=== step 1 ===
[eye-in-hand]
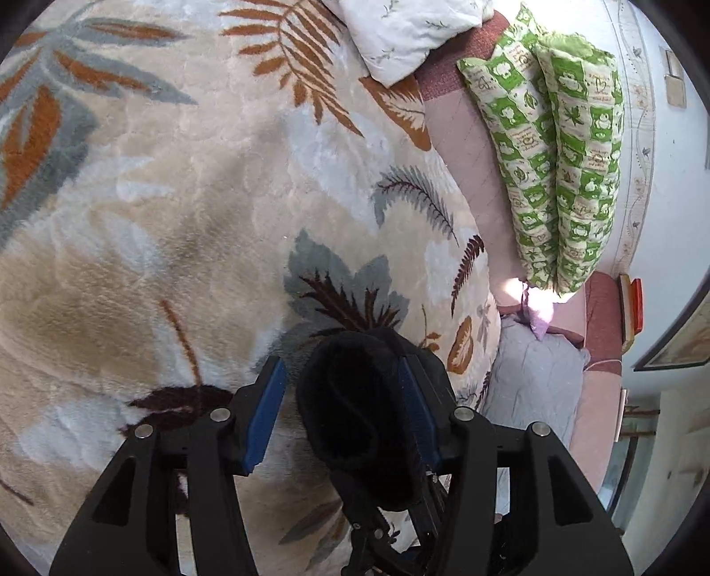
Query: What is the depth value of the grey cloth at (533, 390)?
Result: The image puts the grey cloth at (533, 390) at a depth of 60.1 cm.
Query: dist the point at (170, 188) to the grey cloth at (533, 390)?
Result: Measured in 3D, the distance from the point at (170, 188) to the grey cloth at (533, 390) is 86.5 cm.
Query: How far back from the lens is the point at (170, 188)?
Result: The image puts the point at (170, 188) at a depth of 9.2 cm.
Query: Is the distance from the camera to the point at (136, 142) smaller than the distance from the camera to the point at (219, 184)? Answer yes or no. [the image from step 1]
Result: Yes.
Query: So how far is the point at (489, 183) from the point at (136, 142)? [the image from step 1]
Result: Taking depth into account, the point at (489, 183) and the point at (136, 142) are 47.0 cm apart.
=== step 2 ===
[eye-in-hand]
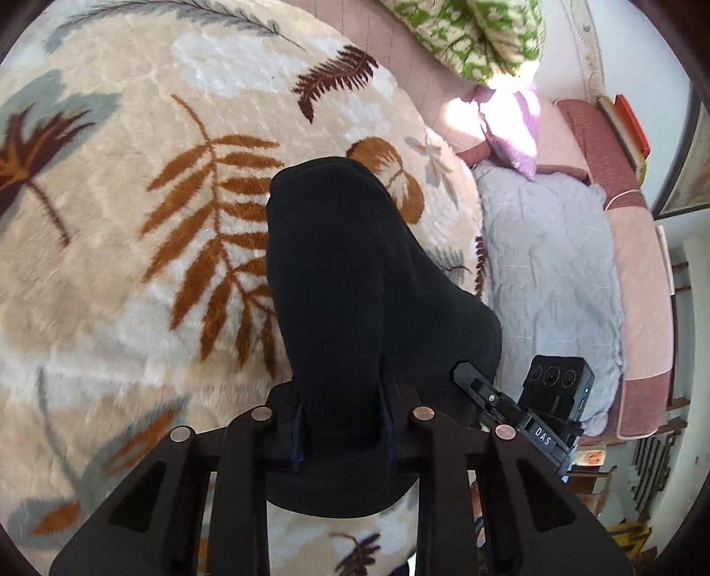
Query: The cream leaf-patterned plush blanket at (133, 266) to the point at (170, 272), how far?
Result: The Euclidean distance from the cream leaf-patterned plush blanket at (133, 266) to the point at (170, 272) measures 1.9 cm.
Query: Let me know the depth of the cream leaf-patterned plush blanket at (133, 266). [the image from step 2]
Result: Looking through the camera, the cream leaf-patterned plush blanket at (133, 266) is about 9.4 cm away.
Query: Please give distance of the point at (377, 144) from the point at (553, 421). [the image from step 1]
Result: Between the point at (377, 144) and the point at (553, 421), the distance is 85.0 cm.
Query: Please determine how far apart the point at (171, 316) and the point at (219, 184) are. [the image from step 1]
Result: The distance from the point at (171, 316) to the point at (219, 184) is 6.3 cm.
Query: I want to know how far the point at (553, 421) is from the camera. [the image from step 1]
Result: Along the camera's viewing axis, the point at (553, 421) is 55.4 cm out.
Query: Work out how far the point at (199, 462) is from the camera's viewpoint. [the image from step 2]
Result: The point at (199, 462) is at a depth of 6.3 cm.
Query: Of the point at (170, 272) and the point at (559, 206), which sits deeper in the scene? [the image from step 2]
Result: Depth comparison of the point at (170, 272) and the point at (559, 206): the farther is the point at (559, 206).
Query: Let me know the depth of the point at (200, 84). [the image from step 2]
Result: In camera coordinates, the point at (200, 84) has a depth of 12.0 cm.
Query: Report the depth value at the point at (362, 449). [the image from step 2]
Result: The camera's distance to the point at (362, 449) comes out to 10.1 cm.
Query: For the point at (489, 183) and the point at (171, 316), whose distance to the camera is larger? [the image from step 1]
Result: Out of the point at (489, 183) and the point at (171, 316), the one further from the camera is the point at (489, 183).
